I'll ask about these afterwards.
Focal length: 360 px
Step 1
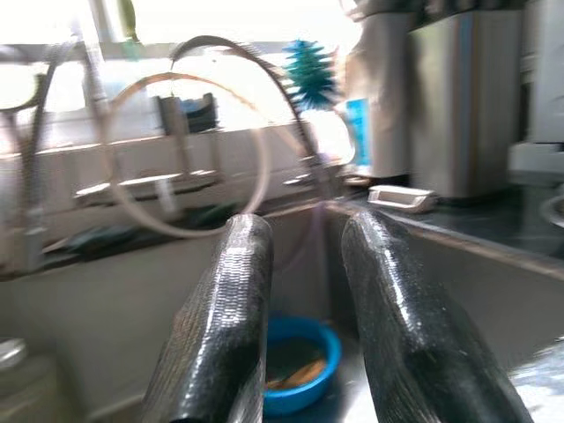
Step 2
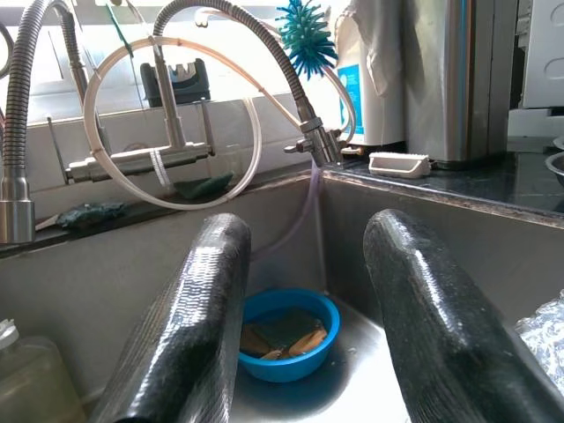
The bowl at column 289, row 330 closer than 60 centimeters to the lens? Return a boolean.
True
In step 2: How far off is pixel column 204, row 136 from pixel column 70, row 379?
34.6 centimeters.
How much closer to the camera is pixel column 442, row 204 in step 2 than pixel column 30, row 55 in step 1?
6.8 centimeters.
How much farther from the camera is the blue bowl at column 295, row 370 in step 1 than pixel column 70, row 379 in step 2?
6.7 centimeters.
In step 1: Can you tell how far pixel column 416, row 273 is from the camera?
6.7 centimeters.
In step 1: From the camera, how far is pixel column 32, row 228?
28.7 centimeters.
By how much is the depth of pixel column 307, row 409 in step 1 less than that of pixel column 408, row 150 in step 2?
7.2 centimeters.
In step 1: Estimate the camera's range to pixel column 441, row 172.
47.0 centimeters.
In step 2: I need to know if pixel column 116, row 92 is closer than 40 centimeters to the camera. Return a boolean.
False
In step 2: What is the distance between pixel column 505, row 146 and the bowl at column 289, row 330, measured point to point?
38.5 centimeters.
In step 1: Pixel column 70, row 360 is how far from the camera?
43.7 centimeters.
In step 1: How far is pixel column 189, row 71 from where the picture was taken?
47.4 centimeters.
